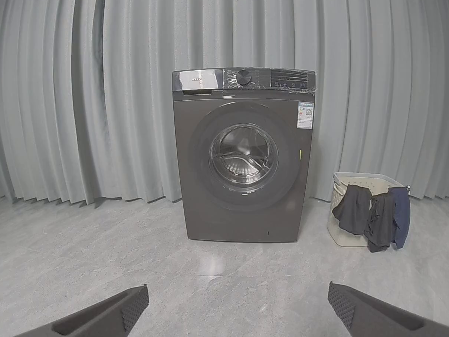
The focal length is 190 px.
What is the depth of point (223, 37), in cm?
100.2
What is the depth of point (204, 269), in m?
0.84
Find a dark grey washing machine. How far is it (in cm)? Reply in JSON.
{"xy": [243, 123], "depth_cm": 74.1}
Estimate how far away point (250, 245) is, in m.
0.99
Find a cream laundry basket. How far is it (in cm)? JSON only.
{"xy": [376, 182], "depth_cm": 101.1}
